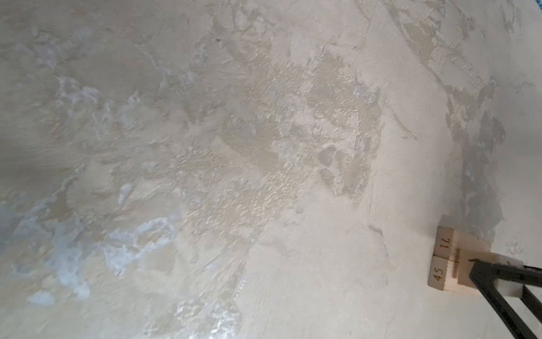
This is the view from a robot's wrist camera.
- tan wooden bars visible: Yes
